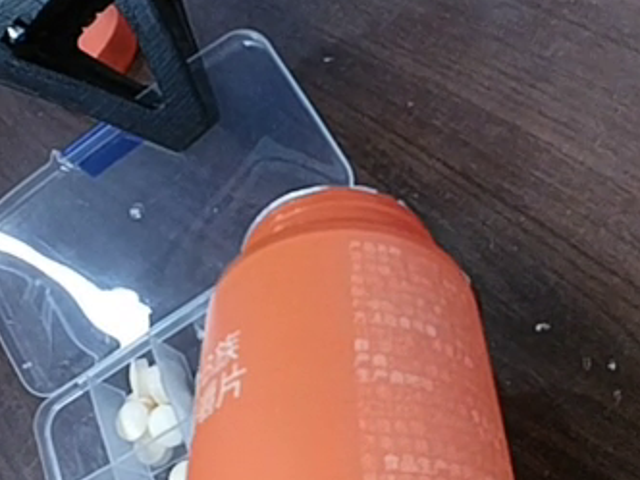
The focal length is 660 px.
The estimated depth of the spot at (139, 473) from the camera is 7.0 inches.
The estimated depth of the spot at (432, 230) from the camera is 7.6 inches.
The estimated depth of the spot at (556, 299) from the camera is 6.6 inches.
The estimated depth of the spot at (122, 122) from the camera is 7.5 inches.
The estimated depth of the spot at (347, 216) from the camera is 4.5 inches.
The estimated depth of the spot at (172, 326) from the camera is 7.7 inches.
